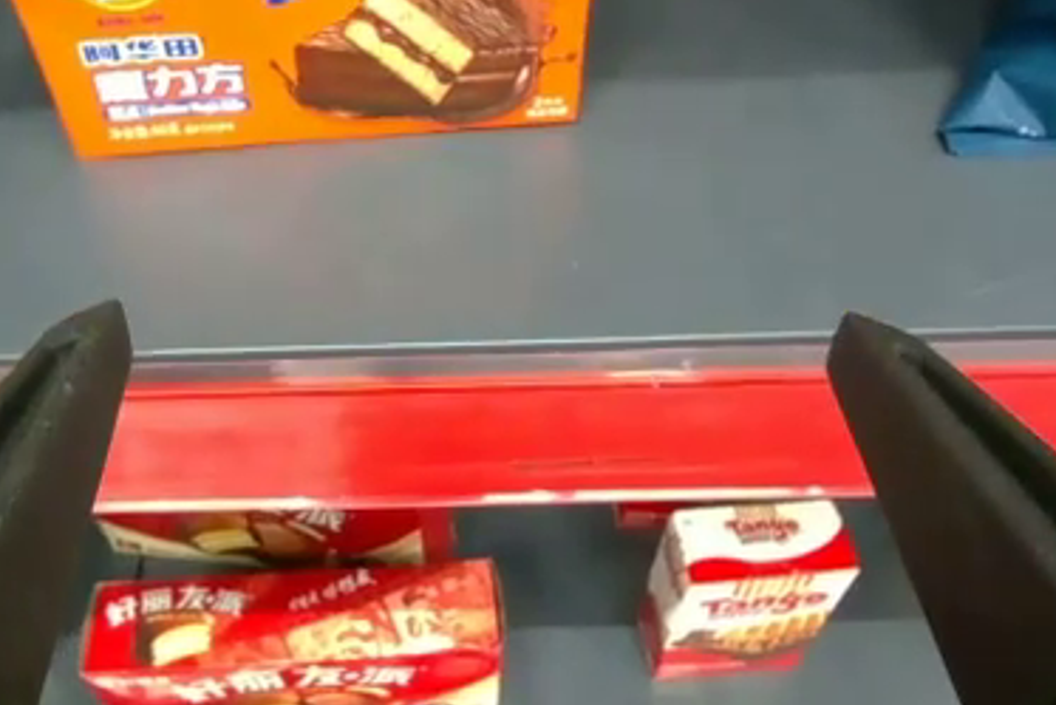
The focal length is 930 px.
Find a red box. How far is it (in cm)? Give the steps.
Location: (358, 646)
Endpoints: (82, 666), (501, 639)
Size in pixels = sqrt((501 - 82)^2 + (666 - 639)^2) = 420 px
Actual size: about 23.9 cm
Distance from the camera = focal length * actual size / size in pixels = 930 * 23.9 / 420 = 52.9 cm
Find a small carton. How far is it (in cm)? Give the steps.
Location: (315, 536)
Endpoints: (106, 537), (451, 537)
Size in pixels = 451 - 106 = 345 px
Actual size: about 24.8 cm
Distance from the camera = focal length * actual size / size in pixels = 930 * 24.8 / 345 = 66.9 cm
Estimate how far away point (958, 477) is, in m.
0.094
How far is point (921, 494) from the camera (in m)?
0.101
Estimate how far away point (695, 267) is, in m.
0.280
